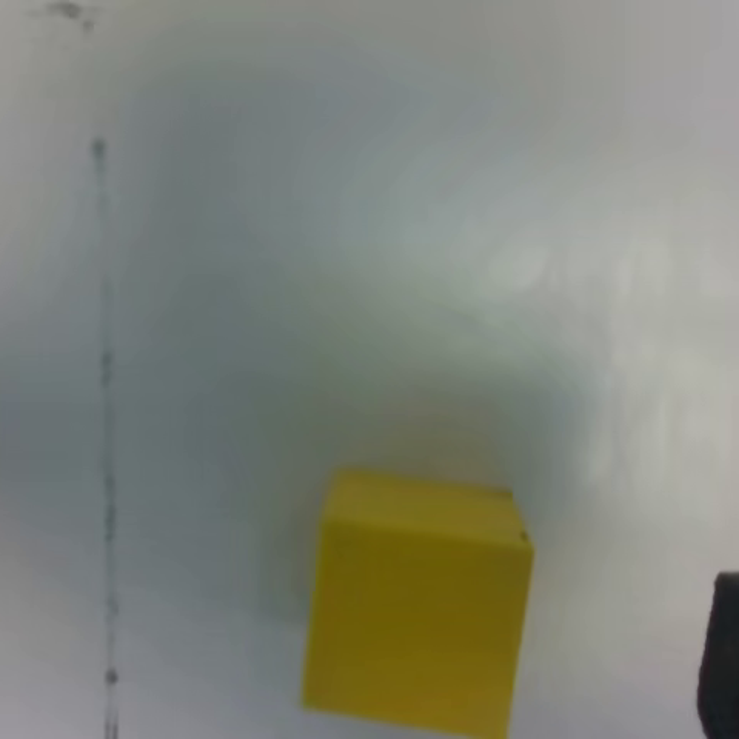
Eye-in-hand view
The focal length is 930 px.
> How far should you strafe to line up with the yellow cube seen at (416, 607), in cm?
right by 1.6 cm
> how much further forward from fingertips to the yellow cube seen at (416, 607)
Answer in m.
0.053 m
